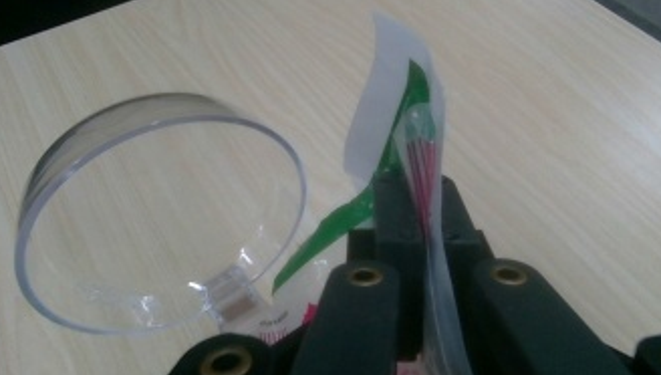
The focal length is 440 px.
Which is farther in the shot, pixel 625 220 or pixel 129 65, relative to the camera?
pixel 129 65

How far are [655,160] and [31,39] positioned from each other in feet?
1.688

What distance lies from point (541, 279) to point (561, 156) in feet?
0.912

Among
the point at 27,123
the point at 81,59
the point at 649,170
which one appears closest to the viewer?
the point at 649,170

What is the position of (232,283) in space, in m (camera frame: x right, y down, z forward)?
(-0.035, 0.034, 0.162)

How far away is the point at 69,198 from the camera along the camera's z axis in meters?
0.306

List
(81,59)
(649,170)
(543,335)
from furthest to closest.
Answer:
(81,59)
(649,170)
(543,335)

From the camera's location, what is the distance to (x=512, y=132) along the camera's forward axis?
0.320 metres

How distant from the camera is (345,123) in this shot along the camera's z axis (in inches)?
13.06

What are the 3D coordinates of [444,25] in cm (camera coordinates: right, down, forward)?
(10.3, -14.7, 38.4)

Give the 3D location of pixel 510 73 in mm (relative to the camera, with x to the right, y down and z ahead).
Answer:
(151, -95, 351)

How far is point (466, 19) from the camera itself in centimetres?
38.7

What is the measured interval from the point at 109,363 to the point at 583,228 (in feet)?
0.975

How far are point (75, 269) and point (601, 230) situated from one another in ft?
1.098

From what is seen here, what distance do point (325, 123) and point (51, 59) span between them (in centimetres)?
23.8

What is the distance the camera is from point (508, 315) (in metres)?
0.061

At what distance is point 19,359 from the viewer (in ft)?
0.839

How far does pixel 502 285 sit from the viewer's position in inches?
2.66

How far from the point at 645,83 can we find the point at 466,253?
0.365 m

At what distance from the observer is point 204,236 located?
288 millimetres

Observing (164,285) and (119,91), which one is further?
(119,91)

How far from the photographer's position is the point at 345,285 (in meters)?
0.071

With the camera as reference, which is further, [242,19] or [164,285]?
[242,19]
